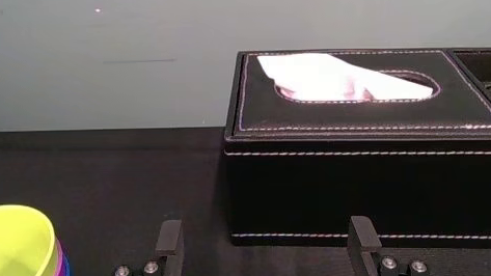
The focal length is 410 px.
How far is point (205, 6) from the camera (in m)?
0.61
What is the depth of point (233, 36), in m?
0.64
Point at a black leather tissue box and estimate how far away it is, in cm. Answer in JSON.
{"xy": [460, 166], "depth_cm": 24.3}
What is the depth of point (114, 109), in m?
0.72
